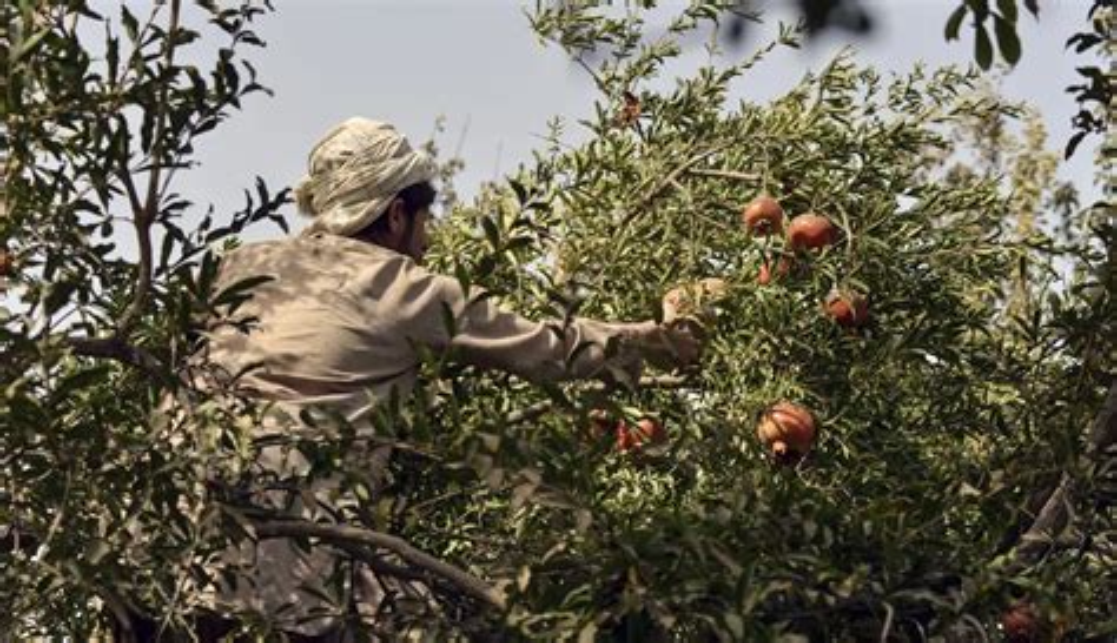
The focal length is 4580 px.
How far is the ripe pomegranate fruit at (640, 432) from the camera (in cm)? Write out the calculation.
Opposite edges: (615, 438), (665, 430)
True span ~ 10.5 cm
Apparent span = sqrt((665 - 615)**2 + (438 - 430)**2) = 51 px
Distance = focal length * true span / apparent span = 4580 * 10.5 / 51 = 942.9 cm
